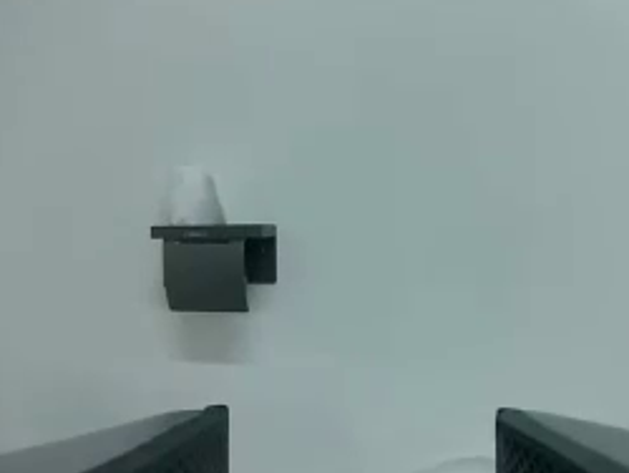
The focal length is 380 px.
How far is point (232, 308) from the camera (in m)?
0.551
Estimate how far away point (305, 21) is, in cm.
65.9
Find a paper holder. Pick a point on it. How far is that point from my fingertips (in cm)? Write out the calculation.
Where the fingertips would meet: at (339, 413), depth: about 10.7 cm
Paper holder: at (212, 262), depth: about 54.4 cm
Ahead = object depth - fingertip depth = 54.4 - 10.7 = 43.7 cm
Right of the fingertips: about -21.9 cm
Down from the fingertips: about -1.2 cm
Straight-line distance = sqrt(ahead^2 + right^2 + down^2) = sqrt(43.7^2 + (-21.9)^2 + (-1.2)^2) = 48.9 cm
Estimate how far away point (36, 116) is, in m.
0.645
